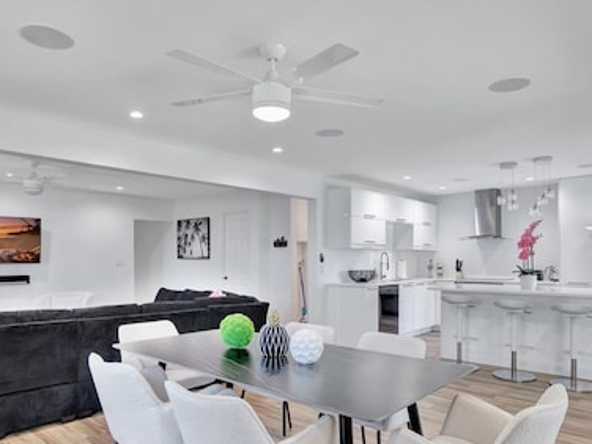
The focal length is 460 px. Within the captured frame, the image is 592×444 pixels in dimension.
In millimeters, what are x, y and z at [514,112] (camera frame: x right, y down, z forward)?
(1813, -889, 3918)

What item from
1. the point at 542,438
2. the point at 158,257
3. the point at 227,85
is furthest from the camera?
the point at 158,257

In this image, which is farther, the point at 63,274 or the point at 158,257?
the point at 158,257

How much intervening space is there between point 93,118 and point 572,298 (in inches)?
197

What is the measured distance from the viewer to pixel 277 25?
97.0 inches

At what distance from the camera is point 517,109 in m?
3.84

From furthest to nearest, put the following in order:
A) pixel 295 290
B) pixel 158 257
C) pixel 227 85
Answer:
pixel 158 257
pixel 295 290
pixel 227 85

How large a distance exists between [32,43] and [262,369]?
221 centimetres

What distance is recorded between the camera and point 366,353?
2.53 meters

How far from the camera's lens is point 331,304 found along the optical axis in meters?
6.74

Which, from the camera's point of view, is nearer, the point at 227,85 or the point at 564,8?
the point at 564,8

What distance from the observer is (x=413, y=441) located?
5.32 feet

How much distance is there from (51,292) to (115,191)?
2084mm

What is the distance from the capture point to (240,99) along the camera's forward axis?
3628 mm

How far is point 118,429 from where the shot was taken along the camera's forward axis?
6.94 feet

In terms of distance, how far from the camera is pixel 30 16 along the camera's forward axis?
238cm

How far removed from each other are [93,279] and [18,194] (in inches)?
73.5

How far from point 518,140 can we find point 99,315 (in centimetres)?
441

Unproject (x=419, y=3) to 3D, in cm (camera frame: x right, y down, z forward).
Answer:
(59, -102, 229)

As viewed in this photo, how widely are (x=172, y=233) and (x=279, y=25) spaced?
25.1ft

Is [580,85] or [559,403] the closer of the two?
[559,403]

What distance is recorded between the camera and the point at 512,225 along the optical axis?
8.06m

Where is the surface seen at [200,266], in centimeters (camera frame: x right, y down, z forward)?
(-187, 91, 888)
